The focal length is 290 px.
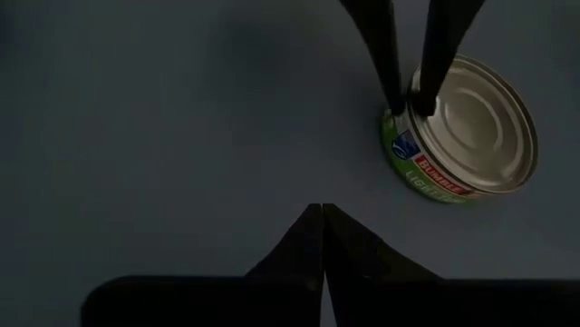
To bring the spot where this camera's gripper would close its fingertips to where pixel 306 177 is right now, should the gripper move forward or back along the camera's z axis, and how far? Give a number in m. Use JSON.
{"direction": "forward", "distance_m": 0.050}

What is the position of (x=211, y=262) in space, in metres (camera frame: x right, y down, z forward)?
(-0.036, 0.043, 0.132)

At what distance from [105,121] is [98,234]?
0.054 meters

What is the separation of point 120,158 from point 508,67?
290 mm

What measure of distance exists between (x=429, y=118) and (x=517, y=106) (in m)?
0.062

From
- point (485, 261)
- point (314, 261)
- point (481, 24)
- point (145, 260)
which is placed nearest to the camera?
point (314, 261)

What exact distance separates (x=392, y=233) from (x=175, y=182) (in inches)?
4.59

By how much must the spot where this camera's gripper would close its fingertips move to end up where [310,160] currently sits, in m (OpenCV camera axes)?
(-0.001, -0.021, 0.054)

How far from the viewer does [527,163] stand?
157 mm

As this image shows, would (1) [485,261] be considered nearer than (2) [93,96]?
No

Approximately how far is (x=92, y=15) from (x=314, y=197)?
0.154m

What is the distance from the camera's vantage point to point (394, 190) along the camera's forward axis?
0.562ft

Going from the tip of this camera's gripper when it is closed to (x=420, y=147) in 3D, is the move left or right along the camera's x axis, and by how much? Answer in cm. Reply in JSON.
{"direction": "right", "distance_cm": 5.4}

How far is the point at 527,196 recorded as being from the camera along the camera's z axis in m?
0.198

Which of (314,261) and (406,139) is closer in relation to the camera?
(314,261)

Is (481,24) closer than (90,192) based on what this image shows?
No

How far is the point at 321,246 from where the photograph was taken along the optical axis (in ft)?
0.234

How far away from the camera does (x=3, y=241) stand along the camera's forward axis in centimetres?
11.5

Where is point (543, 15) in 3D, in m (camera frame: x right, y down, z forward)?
(0.243, -0.145, 0.284)

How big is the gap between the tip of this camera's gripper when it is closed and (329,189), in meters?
0.052

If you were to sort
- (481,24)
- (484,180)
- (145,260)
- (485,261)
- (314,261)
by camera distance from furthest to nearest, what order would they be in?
(481,24)
(485,261)
(484,180)
(145,260)
(314,261)

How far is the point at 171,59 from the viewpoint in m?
0.162

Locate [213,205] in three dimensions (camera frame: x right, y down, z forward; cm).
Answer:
(-3.8, 1.9, 14.1)

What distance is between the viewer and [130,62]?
0.506 feet

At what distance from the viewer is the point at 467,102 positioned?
0.163 metres

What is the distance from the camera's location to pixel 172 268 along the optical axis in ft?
0.418
